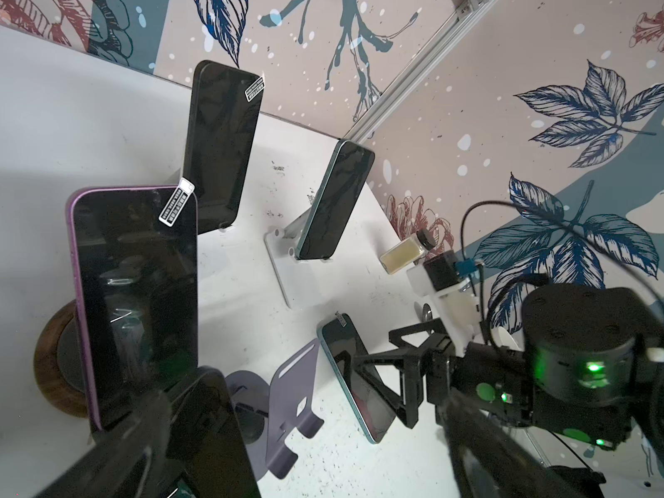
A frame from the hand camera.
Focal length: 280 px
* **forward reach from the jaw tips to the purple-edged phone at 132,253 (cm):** 8.2
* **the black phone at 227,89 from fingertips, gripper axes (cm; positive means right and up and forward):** (-6.3, 9.0, 19.5)
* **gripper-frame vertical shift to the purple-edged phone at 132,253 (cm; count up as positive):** 0.9
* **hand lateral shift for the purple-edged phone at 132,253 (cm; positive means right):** -10.0
